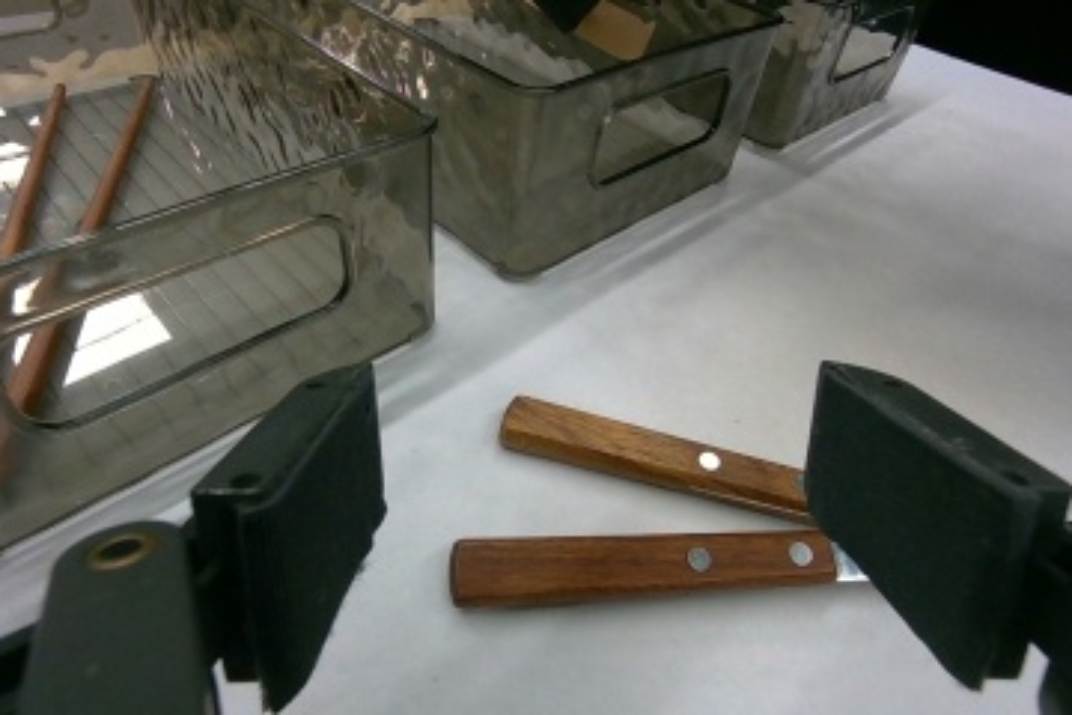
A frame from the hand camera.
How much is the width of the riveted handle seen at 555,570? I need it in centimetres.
1.4
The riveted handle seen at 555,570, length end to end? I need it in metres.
0.098
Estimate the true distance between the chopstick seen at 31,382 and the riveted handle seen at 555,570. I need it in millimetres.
162
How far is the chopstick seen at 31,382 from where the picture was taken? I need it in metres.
0.187
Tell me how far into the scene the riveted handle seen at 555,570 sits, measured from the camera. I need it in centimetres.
15.9
